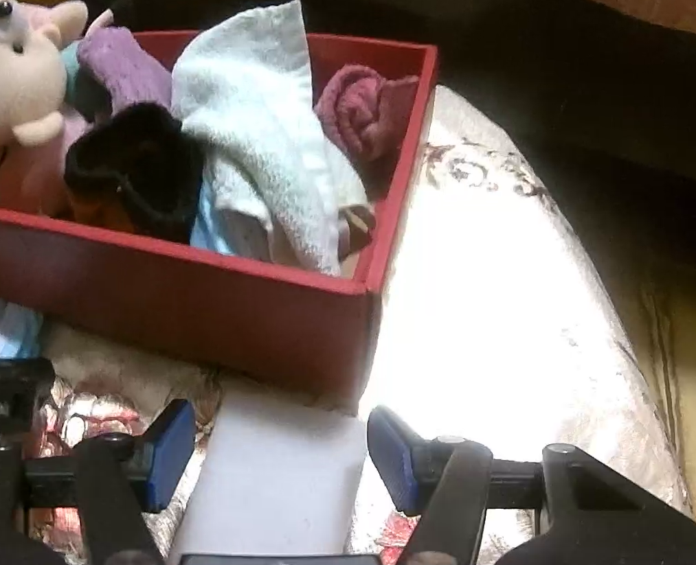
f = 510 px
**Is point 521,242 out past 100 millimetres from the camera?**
yes

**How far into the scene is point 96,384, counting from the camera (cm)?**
21.2 centimetres or so.

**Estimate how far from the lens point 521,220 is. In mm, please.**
Maybe 281 millimetres.

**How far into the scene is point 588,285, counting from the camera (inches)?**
I'd say 10.2 inches.

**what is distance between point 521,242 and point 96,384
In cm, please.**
Close to 23.0 centimetres.

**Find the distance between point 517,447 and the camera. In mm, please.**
Roughly 203 millimetres.

